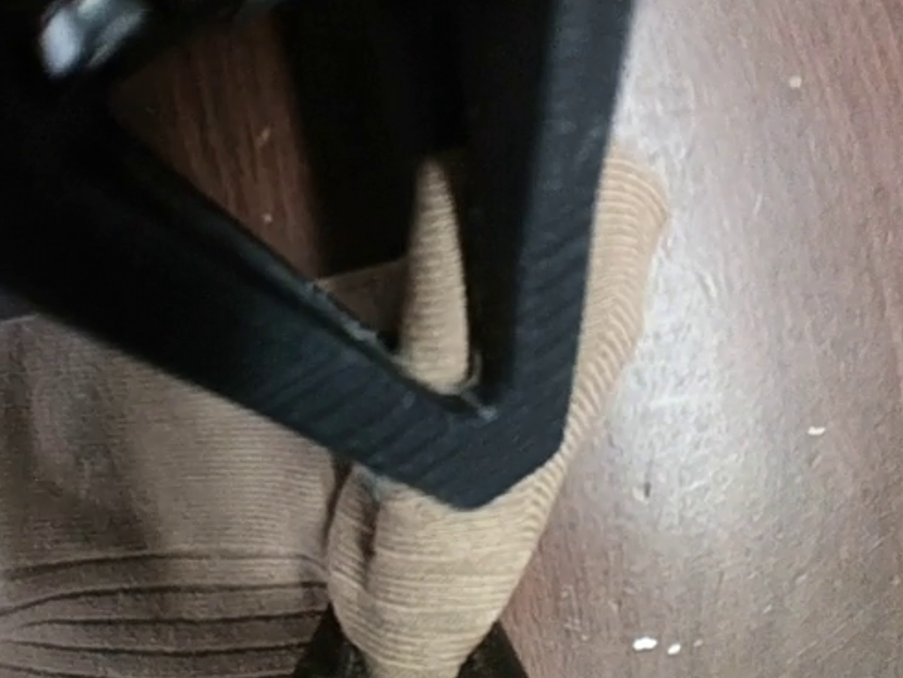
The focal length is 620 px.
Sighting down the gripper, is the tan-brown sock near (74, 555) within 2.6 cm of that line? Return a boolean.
False
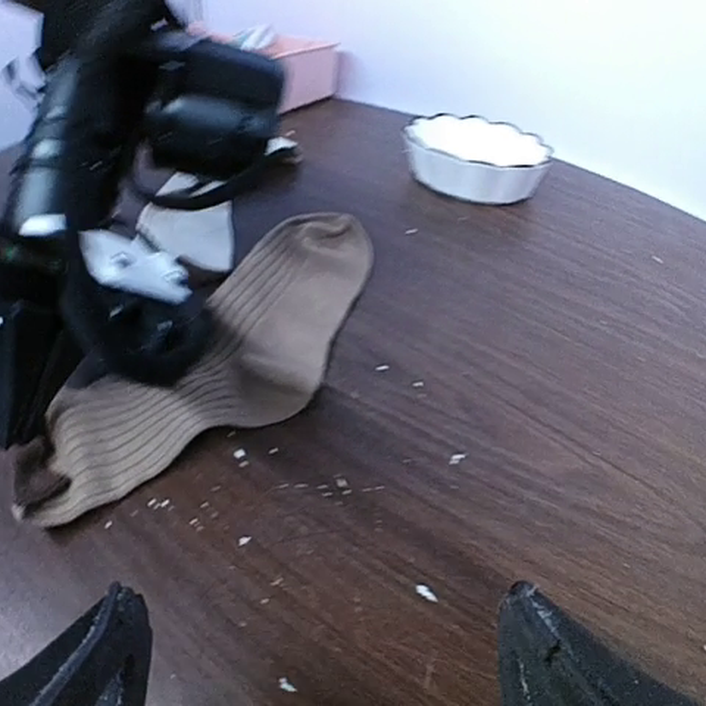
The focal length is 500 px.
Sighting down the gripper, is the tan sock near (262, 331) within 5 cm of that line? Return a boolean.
True
